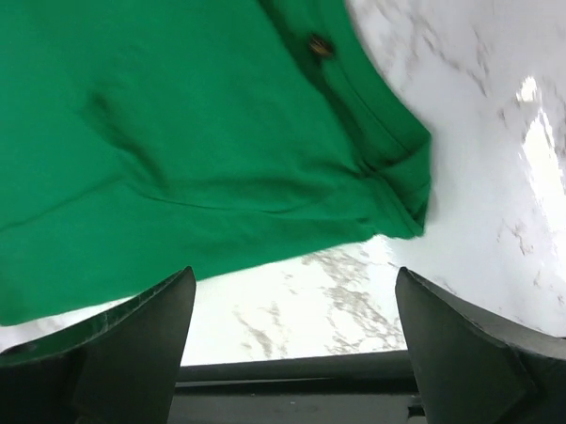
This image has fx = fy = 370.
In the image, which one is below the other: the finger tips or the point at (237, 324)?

the point at (237, 324)

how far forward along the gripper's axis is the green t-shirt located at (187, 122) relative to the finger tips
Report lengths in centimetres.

15.1

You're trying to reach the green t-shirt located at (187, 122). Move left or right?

left

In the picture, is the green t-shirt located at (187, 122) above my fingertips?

yes

